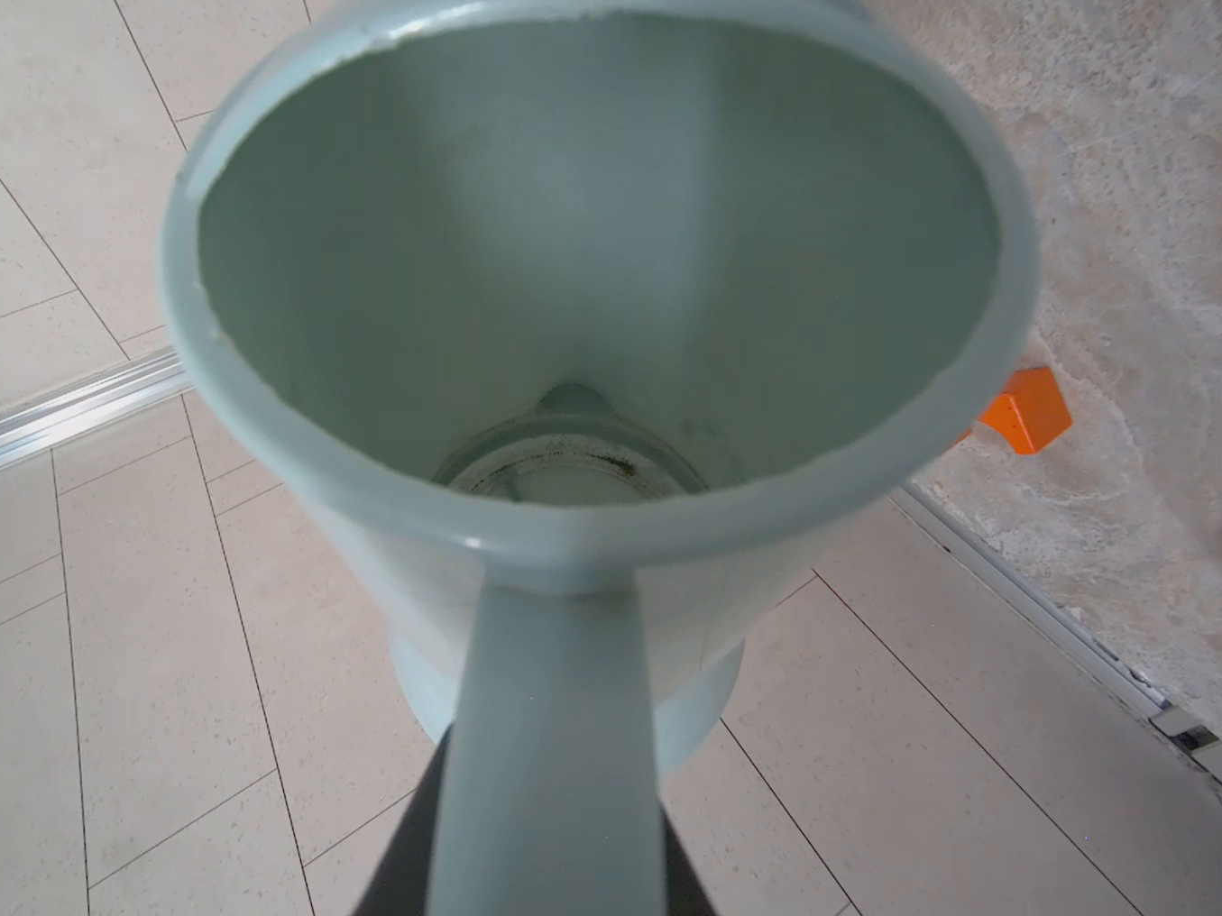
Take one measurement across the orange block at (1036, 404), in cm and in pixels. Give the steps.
Real size ≈ 3.7 cm
Endpoints: (1006, 440), (1056, 383)
Size in the image = √((1056 − 1006)² + (440 − 383)²) = 76 px
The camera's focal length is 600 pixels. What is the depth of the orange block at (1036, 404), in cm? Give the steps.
Depth = focal length × real size ÷ size in the image = 600 × 3.7 ÷ 76 = 29.2 cm
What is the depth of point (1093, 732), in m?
0.354
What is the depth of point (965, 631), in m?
0.397
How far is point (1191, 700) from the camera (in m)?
0.289
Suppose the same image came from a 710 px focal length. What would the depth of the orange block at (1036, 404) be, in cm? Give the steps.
Depth = focal length × real size ÷ size in the image = 710 × 3.7 ÷ 76 = 34.6 cm
